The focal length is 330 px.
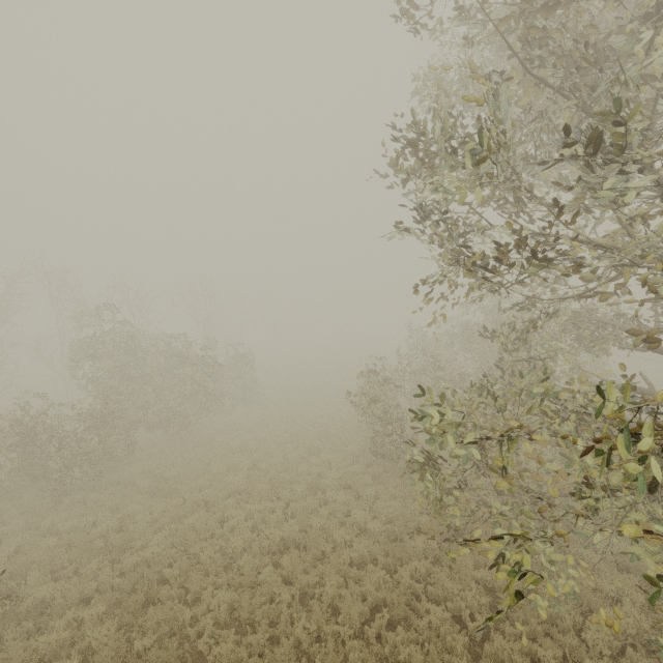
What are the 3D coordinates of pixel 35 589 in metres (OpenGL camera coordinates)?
(-7.74, -6.77, -8.68)

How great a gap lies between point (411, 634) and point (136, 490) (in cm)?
1183

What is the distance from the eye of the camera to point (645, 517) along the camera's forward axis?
326cm

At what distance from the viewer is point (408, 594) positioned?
27.7ft

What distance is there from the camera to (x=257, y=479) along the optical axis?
13.7 metres

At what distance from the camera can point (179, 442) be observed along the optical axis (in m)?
18.0

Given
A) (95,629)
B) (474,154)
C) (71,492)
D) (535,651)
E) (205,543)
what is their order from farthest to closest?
(71,492)
(205,543)
(95,629)
(535,651)
(474,154)

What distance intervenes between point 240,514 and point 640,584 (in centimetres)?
1146

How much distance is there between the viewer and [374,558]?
9.76 meters

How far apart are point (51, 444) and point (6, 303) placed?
52.1ft

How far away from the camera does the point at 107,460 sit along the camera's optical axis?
50.5ft

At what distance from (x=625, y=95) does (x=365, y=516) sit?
1168 cm

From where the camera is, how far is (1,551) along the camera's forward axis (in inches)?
422

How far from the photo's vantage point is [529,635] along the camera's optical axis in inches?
286

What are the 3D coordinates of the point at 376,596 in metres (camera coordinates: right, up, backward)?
(1.12, -6.60, -8.27)

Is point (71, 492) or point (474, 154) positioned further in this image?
point (71, 492)

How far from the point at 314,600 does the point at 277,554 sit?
2.25m

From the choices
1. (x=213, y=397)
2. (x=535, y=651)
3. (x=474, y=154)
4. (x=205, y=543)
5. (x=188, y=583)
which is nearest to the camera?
(x=474, y=154)

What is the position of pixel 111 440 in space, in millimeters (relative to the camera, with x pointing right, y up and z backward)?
(-9753, -4842, -14688)

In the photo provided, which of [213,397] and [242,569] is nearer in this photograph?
[242,569]

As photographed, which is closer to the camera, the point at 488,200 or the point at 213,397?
the point at 488,200

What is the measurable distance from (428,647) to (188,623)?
5.62 meters
